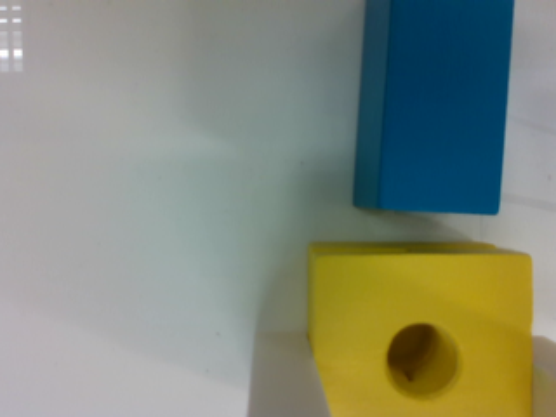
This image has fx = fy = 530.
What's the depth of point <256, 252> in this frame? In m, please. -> The depth is 0.15 meters.
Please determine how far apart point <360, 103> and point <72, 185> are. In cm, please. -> My estimate is 8 centimeters.
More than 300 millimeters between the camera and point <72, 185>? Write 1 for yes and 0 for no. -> 0
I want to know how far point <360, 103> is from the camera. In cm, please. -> 15 centimeters or so.
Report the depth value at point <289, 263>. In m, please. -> The camera is 0.15 meters from point <289, 263>.
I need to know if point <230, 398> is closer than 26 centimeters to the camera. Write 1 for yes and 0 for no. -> 1
